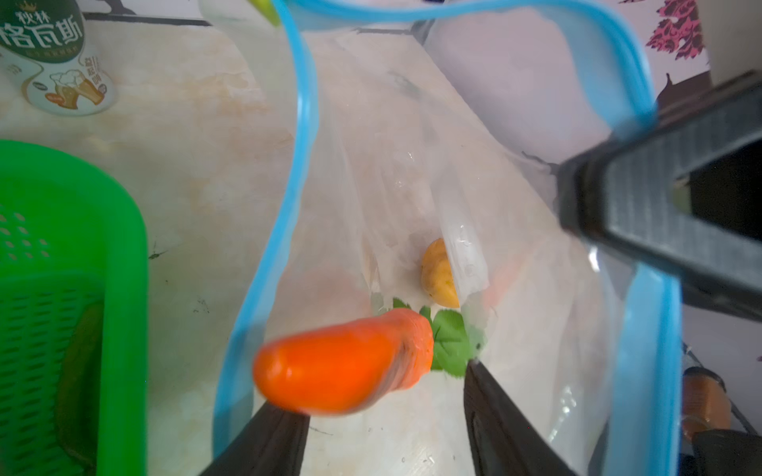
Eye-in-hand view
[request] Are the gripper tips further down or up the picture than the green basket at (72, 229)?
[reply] down
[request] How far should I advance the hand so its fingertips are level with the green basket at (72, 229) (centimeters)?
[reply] 9.7 centimeters
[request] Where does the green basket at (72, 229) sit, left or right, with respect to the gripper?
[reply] left
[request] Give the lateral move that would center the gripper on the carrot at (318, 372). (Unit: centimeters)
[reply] left by 1.4 centimeters
